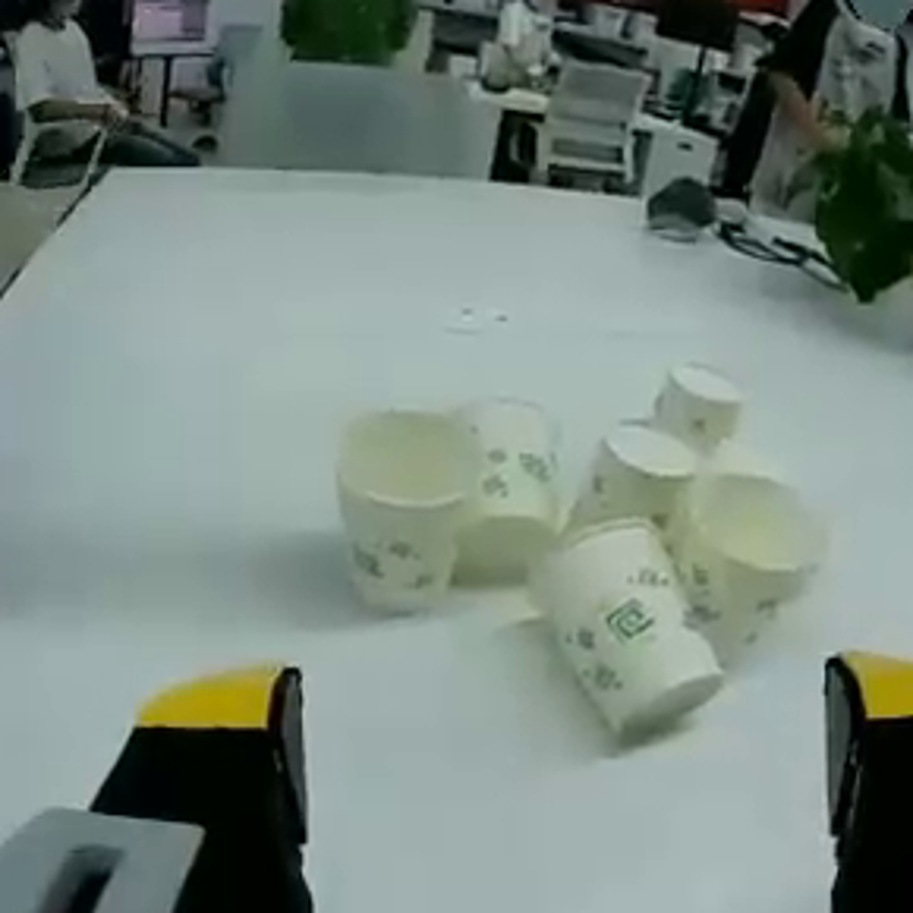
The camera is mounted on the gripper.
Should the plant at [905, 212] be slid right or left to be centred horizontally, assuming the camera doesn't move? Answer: left
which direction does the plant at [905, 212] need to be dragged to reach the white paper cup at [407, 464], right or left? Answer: left
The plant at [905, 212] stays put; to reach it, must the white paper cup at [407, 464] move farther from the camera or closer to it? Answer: farther
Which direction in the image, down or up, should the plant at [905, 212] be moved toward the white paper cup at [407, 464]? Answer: down
